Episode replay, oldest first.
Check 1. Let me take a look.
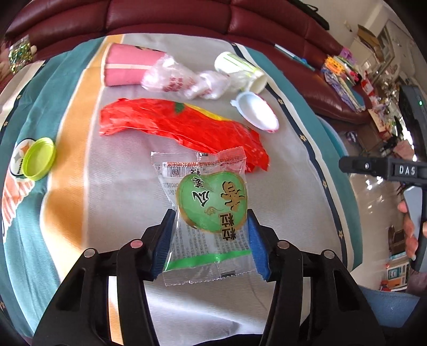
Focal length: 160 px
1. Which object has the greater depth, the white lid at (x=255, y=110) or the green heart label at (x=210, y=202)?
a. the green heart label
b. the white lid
b
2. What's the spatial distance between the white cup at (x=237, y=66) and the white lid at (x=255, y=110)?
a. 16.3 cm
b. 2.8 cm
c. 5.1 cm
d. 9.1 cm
d
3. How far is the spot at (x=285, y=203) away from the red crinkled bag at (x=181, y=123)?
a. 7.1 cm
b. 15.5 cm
b
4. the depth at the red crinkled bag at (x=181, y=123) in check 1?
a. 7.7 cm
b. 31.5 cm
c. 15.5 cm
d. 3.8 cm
c
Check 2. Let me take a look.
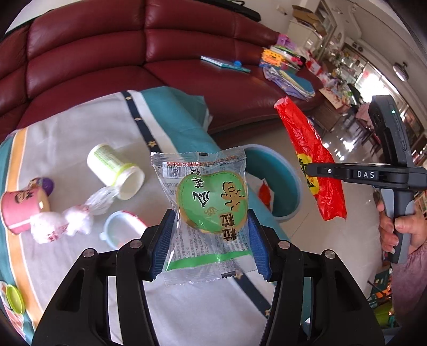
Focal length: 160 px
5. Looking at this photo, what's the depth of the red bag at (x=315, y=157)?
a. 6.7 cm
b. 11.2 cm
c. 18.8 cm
c
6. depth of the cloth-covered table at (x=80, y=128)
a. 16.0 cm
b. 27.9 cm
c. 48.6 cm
b
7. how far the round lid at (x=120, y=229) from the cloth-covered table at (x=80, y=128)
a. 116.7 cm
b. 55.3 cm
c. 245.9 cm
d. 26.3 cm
d
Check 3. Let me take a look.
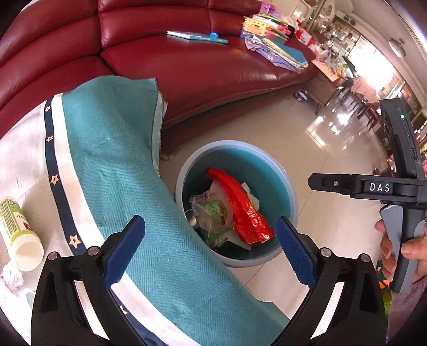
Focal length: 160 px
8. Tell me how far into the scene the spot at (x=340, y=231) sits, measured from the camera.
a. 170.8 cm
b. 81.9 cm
b
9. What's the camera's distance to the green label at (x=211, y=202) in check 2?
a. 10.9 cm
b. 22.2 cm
a
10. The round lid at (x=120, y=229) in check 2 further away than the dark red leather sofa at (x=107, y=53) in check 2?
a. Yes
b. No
b
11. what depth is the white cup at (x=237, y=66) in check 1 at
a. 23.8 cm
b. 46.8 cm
a
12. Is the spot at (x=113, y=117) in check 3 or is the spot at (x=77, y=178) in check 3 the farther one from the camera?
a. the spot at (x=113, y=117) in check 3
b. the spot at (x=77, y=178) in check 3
a
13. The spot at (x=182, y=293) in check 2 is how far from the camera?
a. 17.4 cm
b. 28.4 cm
a
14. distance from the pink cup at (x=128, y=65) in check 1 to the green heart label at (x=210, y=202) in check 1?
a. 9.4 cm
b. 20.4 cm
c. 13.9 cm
b
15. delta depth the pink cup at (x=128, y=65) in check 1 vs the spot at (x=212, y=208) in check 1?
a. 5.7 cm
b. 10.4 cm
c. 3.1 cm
a
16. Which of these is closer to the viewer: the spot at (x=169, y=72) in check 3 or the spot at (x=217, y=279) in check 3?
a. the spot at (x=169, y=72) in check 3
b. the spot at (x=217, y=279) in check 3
b
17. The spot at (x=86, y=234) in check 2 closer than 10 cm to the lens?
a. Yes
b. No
b
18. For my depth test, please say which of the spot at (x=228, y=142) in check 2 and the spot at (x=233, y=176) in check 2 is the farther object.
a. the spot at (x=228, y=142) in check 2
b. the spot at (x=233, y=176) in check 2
a
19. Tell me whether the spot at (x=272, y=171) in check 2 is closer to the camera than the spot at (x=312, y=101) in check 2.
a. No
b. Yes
b
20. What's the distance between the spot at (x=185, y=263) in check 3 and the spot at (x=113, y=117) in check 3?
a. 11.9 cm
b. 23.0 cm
b
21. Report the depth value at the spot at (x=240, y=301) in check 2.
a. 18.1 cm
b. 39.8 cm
a
